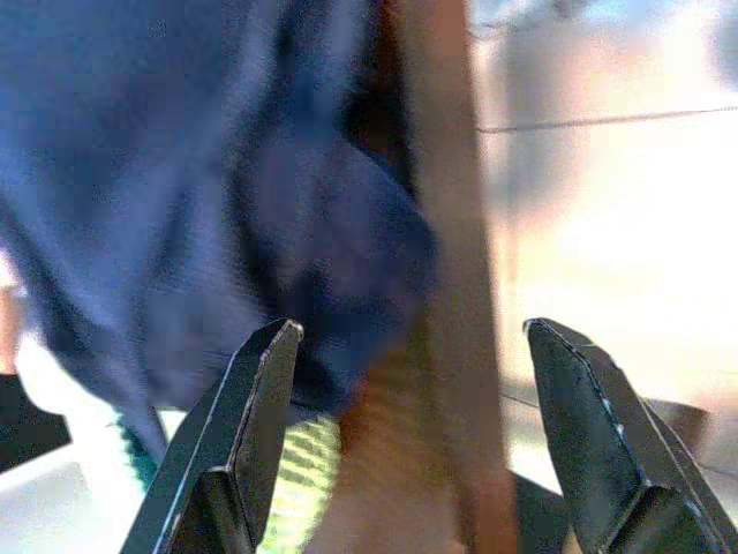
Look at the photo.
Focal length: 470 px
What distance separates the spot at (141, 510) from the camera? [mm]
62 mm.
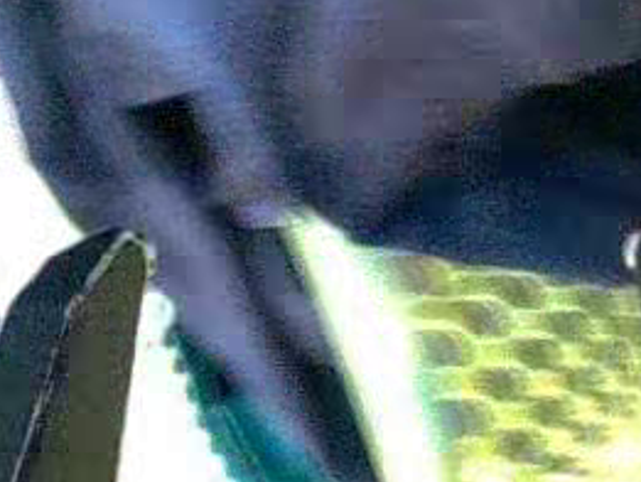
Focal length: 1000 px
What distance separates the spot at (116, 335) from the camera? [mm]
100 mm.
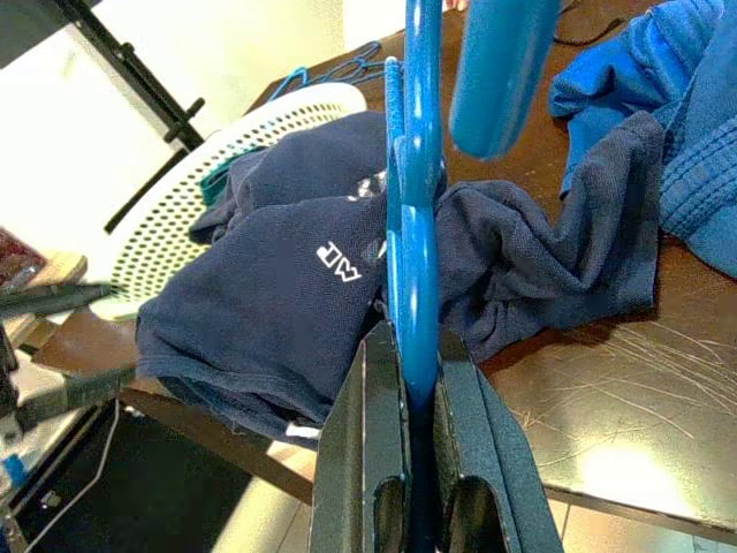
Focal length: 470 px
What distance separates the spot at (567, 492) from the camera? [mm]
181 mm.
